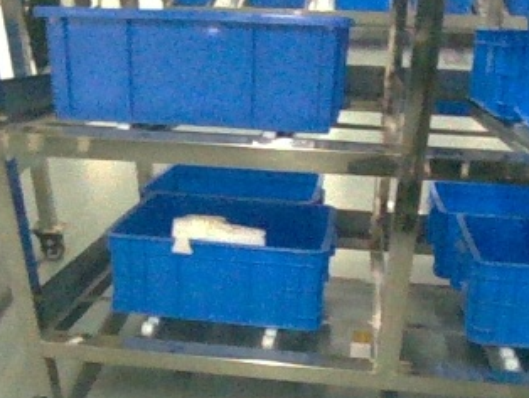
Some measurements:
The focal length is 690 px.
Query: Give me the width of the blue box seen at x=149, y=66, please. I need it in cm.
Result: 16.7 cm
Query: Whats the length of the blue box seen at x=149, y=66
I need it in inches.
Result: 17.9 in
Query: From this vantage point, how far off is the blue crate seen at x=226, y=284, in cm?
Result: 128.5 cm
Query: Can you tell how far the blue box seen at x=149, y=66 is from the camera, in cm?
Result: 104.4 cm
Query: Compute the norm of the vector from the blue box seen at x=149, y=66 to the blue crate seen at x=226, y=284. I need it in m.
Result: 0.432 m
